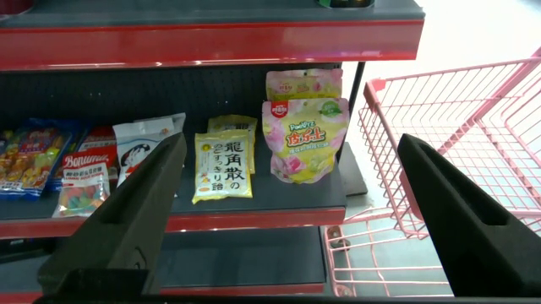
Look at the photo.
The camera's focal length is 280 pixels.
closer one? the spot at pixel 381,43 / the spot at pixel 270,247 the spot at pixel 381,43
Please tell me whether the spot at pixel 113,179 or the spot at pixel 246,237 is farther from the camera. the spot at pixel 246,237
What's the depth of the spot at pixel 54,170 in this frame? 0.640 m
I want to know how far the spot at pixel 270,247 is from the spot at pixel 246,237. 0.092 m
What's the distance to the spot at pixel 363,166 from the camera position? 1.315 m
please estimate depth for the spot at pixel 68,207 0.595 m
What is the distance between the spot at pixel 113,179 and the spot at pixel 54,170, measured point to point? 0.149 m
